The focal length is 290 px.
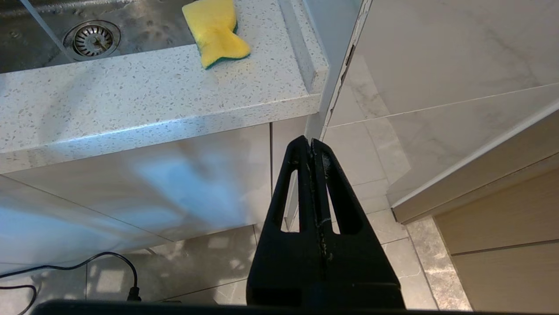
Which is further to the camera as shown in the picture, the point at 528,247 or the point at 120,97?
the point at 528,247

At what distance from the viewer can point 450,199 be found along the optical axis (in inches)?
30.28

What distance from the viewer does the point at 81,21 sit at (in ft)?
2.052

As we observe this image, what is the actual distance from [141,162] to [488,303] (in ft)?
3.471

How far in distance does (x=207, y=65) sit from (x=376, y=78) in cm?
18.7

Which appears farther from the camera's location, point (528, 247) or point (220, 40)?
point (528, 247)

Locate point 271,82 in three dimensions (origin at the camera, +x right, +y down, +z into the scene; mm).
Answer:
(-9, -84, 323)

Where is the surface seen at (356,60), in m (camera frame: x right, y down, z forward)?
(0.072, -0.090, 0.265)

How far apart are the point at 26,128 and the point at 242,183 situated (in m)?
0.356

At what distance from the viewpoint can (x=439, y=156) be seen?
61.7 centimetres

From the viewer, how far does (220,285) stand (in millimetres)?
969

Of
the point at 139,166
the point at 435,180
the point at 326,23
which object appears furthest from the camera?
the point at 435,180

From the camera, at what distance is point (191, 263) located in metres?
0.993

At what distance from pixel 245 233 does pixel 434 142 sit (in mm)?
723

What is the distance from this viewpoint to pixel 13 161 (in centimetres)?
31.2

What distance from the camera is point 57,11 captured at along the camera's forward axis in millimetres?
628

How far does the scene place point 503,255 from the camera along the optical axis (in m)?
0.751

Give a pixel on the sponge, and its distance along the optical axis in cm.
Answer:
(217,29), 33.9 cm
